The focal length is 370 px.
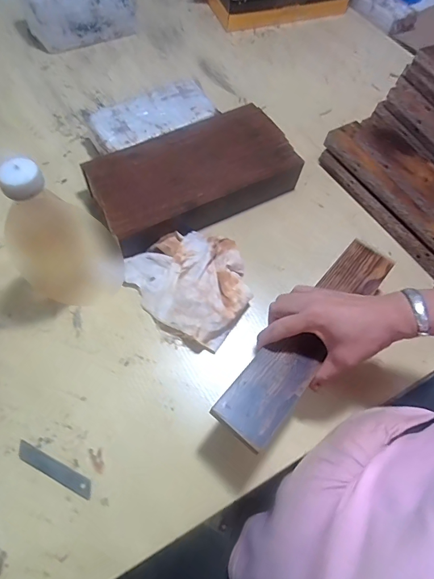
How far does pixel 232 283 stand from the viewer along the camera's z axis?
510 mm

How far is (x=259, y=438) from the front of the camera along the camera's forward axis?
371 mm

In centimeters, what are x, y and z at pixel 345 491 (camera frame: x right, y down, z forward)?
(10.5, 16.7, 31.9)

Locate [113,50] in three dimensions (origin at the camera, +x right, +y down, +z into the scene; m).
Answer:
(-0.224, -0.515, 0.781)

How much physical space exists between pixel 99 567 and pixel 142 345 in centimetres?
23.7

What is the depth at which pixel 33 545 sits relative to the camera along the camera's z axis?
38.0 centimetres

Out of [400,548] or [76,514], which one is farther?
[76,514]

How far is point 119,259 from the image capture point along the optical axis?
528mm

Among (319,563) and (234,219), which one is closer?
(319,563)

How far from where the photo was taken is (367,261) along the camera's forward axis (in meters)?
0.503

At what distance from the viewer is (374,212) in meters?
0.611

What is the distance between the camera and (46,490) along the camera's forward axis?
40.4cm

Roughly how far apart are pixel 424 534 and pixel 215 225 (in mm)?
438

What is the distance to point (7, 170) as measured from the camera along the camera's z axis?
0.336m

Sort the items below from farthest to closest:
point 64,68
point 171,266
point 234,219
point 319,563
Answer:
point 64,68
point 234,219
point 171,266
point 319,563

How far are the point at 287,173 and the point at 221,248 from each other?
0.547ft

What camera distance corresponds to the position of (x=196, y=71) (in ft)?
2.522

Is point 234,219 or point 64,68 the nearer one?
point 234,219

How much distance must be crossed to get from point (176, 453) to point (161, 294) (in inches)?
7.85

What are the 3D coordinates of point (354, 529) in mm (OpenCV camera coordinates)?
(97, 170, 274)

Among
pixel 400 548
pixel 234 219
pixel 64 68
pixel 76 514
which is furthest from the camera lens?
pixel 64 68

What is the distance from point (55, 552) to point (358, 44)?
1109mm

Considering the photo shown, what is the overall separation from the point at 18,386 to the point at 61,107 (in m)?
0.531
